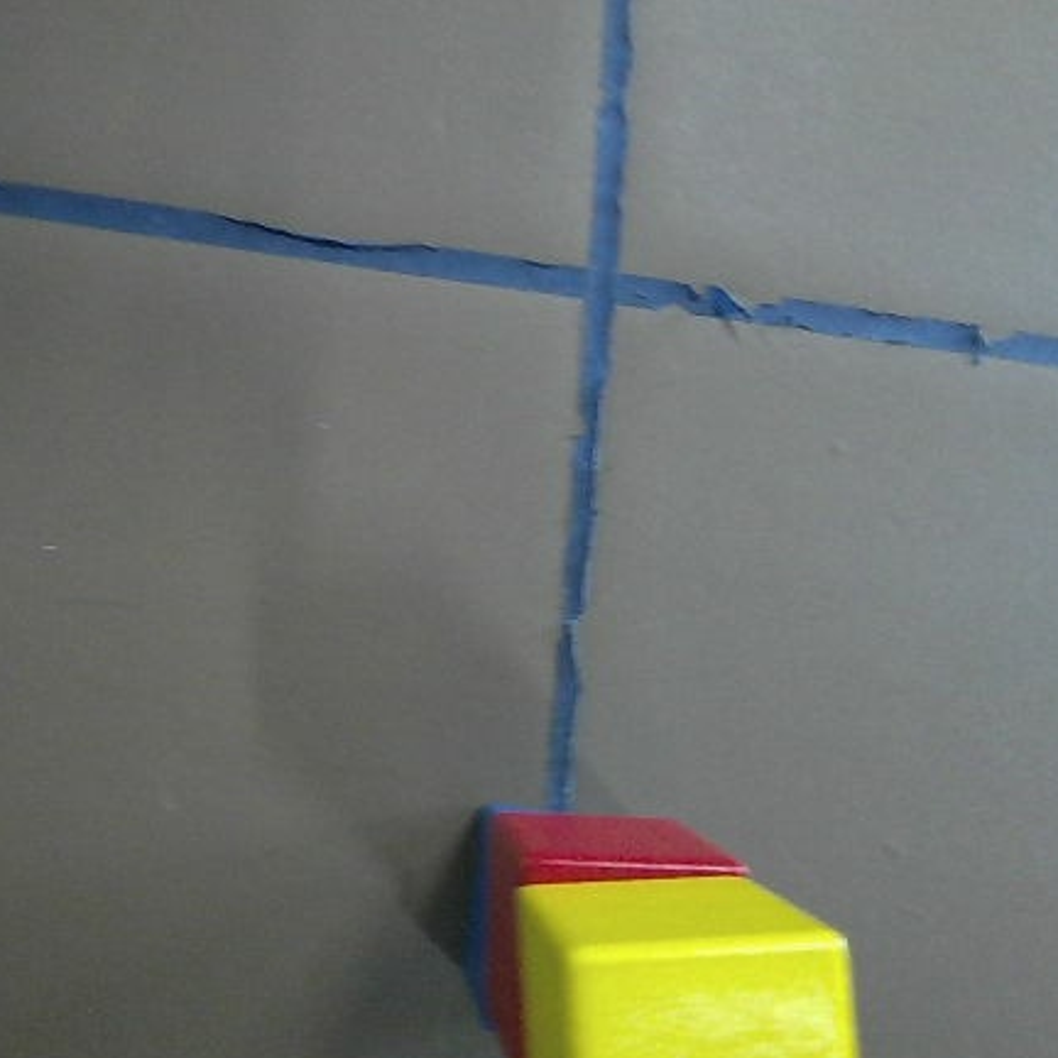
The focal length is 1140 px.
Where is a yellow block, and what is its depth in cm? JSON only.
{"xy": [669, 985], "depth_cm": 20.5}
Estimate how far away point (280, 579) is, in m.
0.337
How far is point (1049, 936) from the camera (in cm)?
35.9
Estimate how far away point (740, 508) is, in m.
0.356
